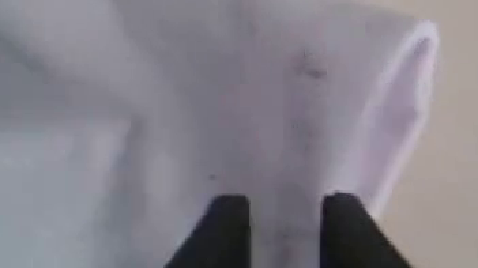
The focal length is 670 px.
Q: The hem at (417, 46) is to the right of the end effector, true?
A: Yes.
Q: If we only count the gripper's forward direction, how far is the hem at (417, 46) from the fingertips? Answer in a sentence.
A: Counting only the direction the gripper points, the hem at (417, 46) is ahead of the jaw tips by 6.8 cm.
